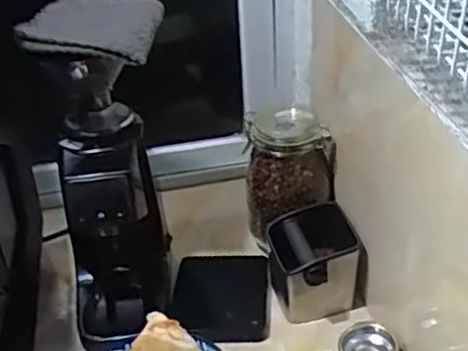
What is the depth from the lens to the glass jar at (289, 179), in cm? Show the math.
Edges: (260, 110), (267, 251)
True size across the view ≈ 21.3 cm
Size in the image = √((267 - 260)² + (251 - 110)²) = 141 px
Focal length ≈ 660 px
Distance = focal length · true size / size in the image = 660 · 21.3 / 141 = 99.7 cm
